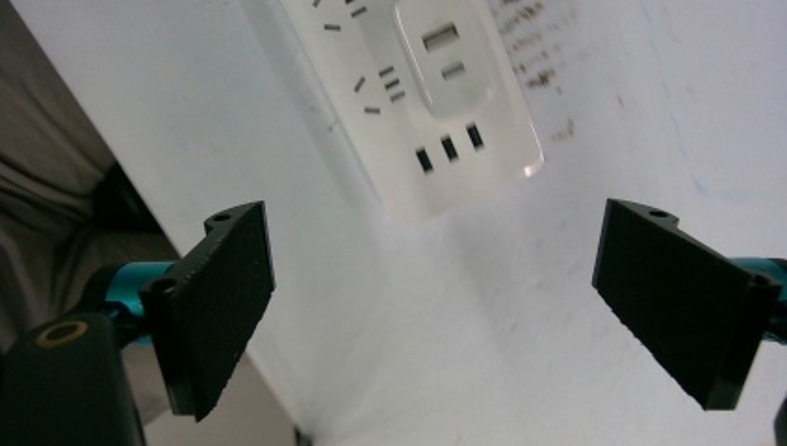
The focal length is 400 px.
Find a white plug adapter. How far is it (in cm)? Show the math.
Pixel: (409, 56)
Edges: (341, 115), (502, 48)
Size in the image = sqrt((502 - 341)**2 + (115 - 48)**2) = 174 px
True size ~ 8.4 cm
Distance from the camera = focal length * true size / size in the image = 400 * 8.4 / 174 = 19.3 cm
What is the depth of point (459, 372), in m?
0.277
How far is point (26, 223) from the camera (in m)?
0.361
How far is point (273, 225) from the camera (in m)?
0.247
